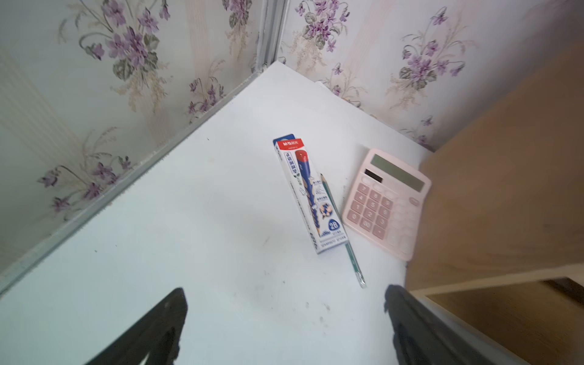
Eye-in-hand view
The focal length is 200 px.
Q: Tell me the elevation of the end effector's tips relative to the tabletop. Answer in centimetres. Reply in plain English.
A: I'd estimate 17.1 cm.
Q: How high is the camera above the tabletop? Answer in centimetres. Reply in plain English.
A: The camera is at 27.6 cm.
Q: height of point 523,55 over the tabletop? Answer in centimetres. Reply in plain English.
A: It's 19.0 cm up.
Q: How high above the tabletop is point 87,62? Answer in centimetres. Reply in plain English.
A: It's 10.6 cm up.
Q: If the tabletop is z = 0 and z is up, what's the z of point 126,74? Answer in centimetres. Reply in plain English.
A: It's 7.9 cm up.
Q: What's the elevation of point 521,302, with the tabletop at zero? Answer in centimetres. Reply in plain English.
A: It's 2.0 cm up.
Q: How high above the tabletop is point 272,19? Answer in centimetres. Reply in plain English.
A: It's 7.0 cm up.
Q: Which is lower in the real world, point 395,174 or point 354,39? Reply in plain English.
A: It's point 395,174.
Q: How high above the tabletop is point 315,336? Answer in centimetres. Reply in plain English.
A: It's 0.0 cm up.
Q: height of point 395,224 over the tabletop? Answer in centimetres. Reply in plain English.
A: Its height is 1.8 cm.
